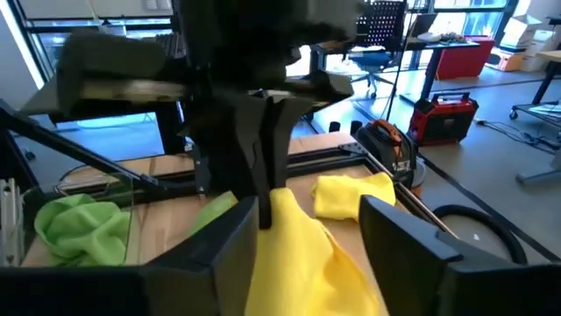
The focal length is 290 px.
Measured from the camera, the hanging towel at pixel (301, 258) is 0.15 m away.
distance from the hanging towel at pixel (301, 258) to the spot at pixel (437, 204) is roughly 2.07 m
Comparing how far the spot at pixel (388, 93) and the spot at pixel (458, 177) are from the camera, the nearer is the spot at pixel (458, 177).
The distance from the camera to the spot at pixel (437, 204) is 1.93 m.
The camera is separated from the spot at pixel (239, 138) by 0.15 m.
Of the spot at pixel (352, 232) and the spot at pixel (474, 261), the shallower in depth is the spot at pixel (474, 261).
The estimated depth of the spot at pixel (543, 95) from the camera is 3.19 m.
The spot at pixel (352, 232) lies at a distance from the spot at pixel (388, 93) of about 3.52 m.
